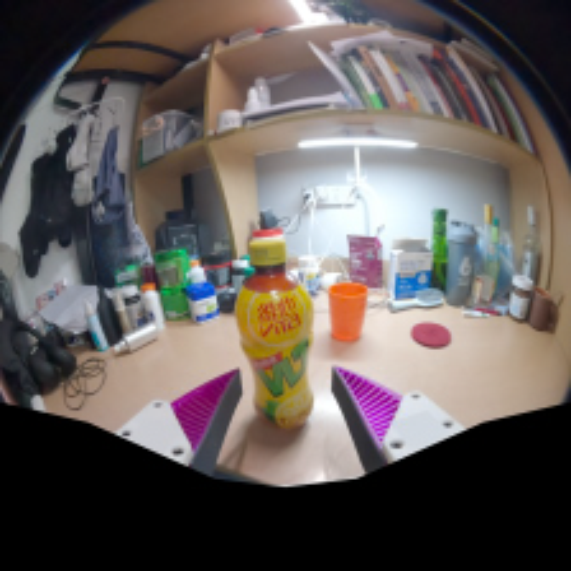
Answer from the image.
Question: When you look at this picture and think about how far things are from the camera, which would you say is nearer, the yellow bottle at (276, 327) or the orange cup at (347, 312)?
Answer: yellow bottle

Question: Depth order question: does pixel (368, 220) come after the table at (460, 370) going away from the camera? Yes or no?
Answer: yes

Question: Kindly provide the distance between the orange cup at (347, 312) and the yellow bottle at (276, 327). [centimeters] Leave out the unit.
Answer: 24.0

